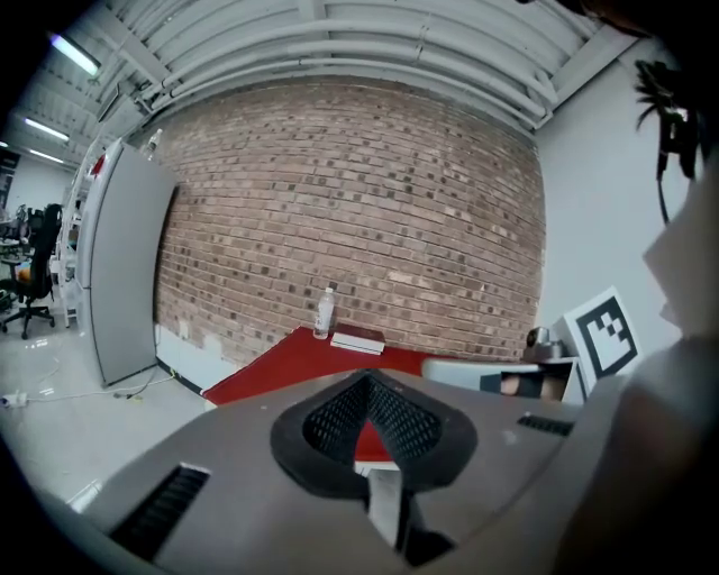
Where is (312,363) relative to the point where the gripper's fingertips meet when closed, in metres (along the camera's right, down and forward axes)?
(-0.162, 0.185, 0.394)

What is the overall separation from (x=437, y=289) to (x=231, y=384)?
885 mm

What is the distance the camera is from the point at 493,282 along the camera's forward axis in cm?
82.5

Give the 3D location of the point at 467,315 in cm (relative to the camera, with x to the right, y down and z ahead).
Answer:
(57.9, 14.4, 83.4)

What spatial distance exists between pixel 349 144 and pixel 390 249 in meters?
0.65

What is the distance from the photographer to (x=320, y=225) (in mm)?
807

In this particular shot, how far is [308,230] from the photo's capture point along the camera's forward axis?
0.81 m

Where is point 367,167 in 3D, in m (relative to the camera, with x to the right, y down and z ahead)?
(0.034, -0.641, 0.791)

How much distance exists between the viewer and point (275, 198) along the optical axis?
0.80 m

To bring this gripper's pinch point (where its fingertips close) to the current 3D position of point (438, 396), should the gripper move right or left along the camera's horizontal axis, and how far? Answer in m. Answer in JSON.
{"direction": "right", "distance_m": 0.029}

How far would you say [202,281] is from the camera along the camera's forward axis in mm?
821

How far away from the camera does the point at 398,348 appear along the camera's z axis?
80.2 centimetres

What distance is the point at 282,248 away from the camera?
0.81 metres

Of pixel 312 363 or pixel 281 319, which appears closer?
pixel 312 363

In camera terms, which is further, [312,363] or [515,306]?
[515,306]

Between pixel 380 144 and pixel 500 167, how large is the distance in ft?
2.65

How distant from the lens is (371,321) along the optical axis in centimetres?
83.4

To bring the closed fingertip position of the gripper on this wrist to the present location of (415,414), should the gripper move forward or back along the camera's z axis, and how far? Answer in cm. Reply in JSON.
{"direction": "back", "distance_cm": 4.4}

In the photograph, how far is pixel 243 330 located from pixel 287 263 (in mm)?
470

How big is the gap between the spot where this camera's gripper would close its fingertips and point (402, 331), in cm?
77.2

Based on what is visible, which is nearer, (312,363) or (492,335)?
(312,363)

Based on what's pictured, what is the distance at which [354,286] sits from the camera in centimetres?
82.4

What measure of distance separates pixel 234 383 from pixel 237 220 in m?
0.89

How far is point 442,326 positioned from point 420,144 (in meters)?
1.04

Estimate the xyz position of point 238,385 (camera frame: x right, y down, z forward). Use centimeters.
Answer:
(-27.4, 21.8, 30.1)
